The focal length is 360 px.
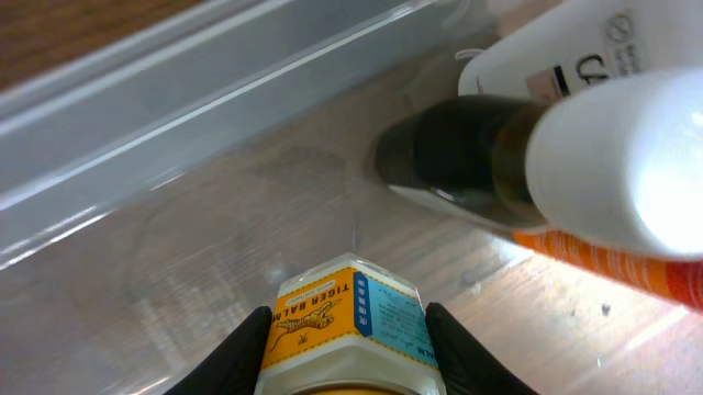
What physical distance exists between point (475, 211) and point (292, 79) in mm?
101

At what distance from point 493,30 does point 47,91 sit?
19.6 centimetres

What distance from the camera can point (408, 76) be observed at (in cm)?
16.4

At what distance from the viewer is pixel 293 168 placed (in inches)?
6.24

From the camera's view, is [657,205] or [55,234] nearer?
[657,205]

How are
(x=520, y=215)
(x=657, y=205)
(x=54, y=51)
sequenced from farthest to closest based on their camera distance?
(x=54, y=51), (x=520, y=215), (x=657, y=205)

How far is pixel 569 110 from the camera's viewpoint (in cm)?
6.5

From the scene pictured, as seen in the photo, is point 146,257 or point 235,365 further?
point 146,257

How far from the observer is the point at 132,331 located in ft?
0.50

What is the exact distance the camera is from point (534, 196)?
7.1cm

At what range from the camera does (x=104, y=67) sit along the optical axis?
0.476 ft

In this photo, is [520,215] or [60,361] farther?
[60,361]

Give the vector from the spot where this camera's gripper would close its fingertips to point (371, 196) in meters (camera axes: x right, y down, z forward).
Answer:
(0.010, -0.034, 0.070)

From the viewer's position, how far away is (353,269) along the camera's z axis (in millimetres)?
90

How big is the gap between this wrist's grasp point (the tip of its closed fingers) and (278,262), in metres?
0.07

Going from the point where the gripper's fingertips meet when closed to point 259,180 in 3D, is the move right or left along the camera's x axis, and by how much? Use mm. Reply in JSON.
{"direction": "left", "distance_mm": 40}

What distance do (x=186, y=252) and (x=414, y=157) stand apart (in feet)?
0.35

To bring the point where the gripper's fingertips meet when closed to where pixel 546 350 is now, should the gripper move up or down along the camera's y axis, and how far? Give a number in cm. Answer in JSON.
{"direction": "down", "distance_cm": 4.7}

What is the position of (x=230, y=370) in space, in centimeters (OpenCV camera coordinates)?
(-2.2, 3.0, 6.3)

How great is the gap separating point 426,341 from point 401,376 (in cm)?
1.5

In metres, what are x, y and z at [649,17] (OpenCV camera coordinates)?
(0.064, -0.039, 0.076)

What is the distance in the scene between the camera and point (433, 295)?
0.17 m

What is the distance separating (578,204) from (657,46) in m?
0.05

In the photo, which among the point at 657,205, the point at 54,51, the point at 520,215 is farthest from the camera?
the point at 54,51

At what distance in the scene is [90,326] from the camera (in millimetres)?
150

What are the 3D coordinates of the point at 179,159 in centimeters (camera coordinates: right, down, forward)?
(-7.4, -1.7, 15.1)

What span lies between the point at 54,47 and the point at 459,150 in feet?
0.54
